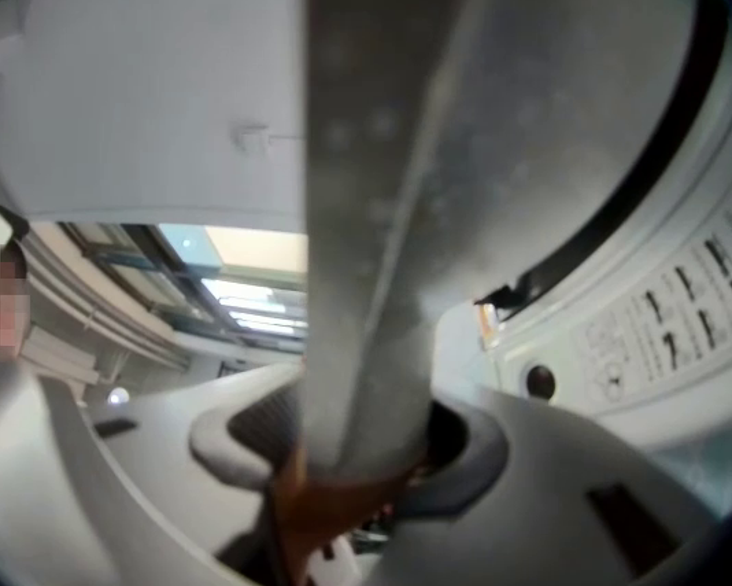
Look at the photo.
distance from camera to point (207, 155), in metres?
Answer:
0.48
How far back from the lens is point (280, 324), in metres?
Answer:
2.83
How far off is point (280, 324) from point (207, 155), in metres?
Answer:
2.62
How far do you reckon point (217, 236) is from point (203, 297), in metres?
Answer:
1.31
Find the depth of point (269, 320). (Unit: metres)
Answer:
2.71
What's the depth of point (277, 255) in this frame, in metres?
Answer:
1.49
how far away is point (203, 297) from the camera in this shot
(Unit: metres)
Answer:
2.13
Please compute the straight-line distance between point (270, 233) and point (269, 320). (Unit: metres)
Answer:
1.78
